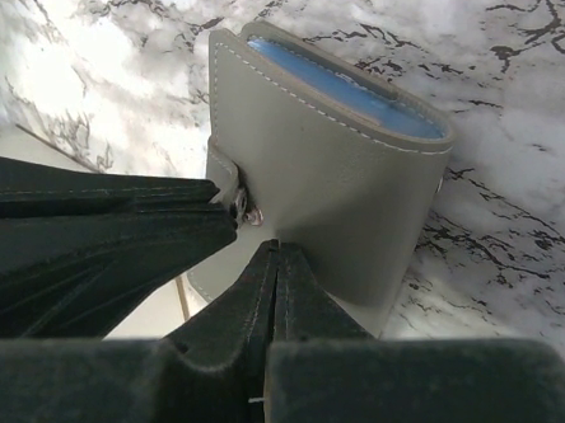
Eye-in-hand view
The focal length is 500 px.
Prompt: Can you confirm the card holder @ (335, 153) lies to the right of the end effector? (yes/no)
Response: yes

